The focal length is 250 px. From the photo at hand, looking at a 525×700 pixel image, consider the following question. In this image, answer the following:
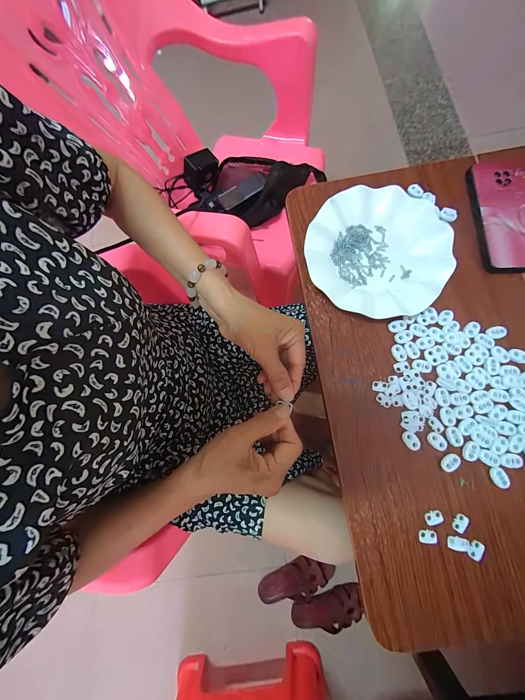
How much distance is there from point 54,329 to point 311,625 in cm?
96.8

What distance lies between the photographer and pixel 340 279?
343mm

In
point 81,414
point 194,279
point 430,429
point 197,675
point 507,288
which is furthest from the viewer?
point 197,675

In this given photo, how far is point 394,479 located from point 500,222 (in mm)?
371

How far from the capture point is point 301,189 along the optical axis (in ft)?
1.257

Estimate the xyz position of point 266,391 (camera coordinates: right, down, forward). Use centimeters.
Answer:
(0.5, 4.7, 28.4)

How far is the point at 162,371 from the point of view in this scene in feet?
0.961

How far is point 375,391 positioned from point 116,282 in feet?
1.020

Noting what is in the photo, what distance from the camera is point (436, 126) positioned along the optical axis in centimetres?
105.6

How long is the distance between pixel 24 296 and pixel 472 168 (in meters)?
0.546

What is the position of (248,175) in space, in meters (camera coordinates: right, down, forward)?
(-0.035, -0.450, 0.642)

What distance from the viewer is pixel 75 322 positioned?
0.179 meters

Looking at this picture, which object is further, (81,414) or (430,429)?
(430,429)

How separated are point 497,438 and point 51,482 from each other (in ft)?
1.400

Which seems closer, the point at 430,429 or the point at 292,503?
the point at 430,429

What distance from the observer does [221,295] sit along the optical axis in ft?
0.839

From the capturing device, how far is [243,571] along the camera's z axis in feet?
2.466

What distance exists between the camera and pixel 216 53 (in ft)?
1.784

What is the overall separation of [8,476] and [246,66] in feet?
2.655

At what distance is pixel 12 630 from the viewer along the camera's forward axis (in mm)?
204

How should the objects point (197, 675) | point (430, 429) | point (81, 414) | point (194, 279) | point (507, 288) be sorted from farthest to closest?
point (197, 675), point (507, 288), point (430, 429), point (194, 279), point (81, 414)

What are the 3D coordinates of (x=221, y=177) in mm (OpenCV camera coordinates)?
(-113, -478, 690)

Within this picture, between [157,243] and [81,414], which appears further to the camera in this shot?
[157,243]
